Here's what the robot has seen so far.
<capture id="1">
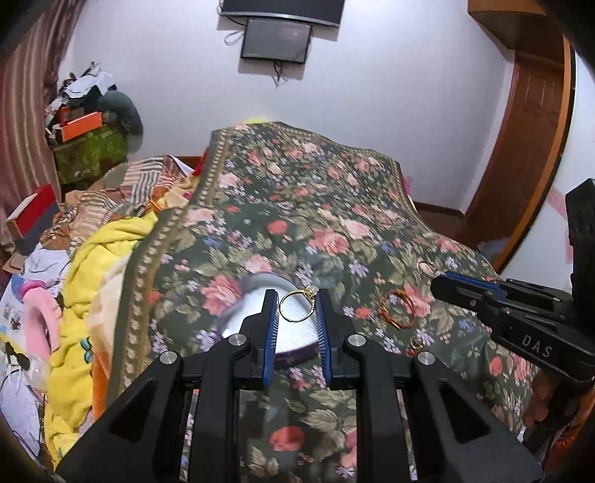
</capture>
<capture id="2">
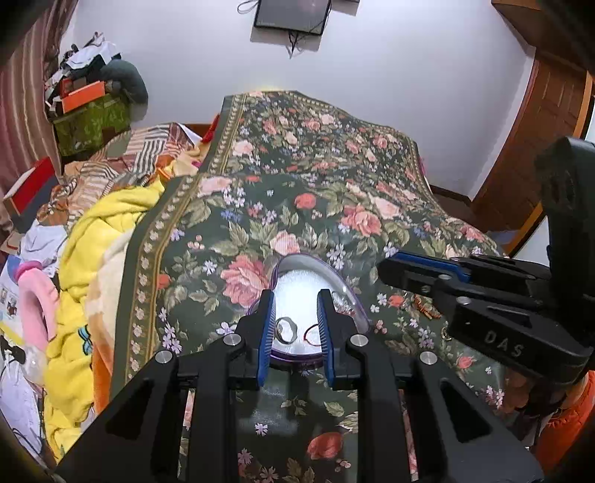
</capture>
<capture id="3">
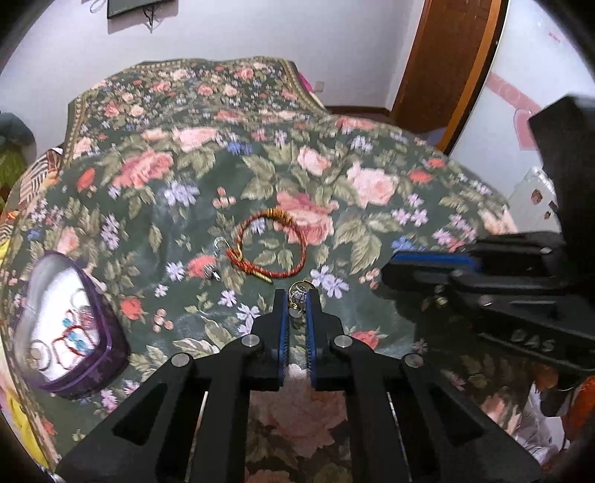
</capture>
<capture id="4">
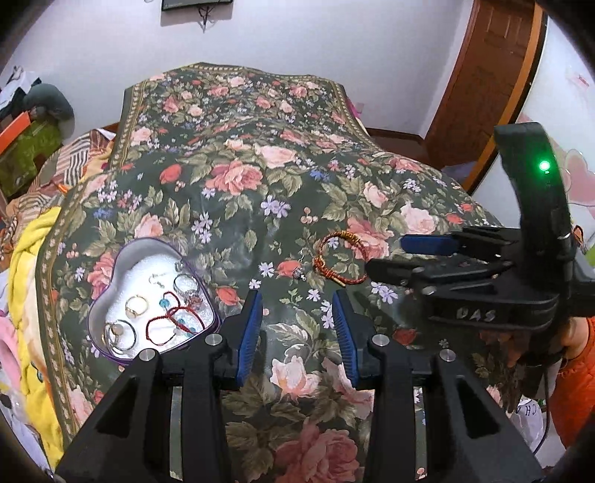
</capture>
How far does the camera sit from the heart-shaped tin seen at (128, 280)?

0.144 m, roughly.

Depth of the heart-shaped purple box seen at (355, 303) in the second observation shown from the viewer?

It's about 0.195 m away.

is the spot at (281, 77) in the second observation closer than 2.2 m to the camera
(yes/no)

yes

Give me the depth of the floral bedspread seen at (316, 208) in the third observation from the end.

Roughly 0.291 m.

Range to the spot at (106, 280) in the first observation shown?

It's 0.243 m away.

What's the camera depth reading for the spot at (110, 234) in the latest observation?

About 0.181 m.

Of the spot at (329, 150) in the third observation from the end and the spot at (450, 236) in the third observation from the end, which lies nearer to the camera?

The nearer one is the spot at (450, 236) in the third observation from the end.

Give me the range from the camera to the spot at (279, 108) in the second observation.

Estimated at 0.630 m.

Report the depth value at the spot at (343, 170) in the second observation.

Roughly 0.448 m from the viewpoint.

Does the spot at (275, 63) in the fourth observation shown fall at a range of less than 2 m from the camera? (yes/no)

yes

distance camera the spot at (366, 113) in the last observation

The spot at (366, 113) in the last observation sits about 1.673 m away.

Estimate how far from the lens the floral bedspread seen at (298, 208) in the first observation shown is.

It's roughly 0.405 m from the lens.

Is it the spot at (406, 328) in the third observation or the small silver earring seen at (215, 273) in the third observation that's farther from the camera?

I think the small silver earring seen at (215, 273) in the third observation.

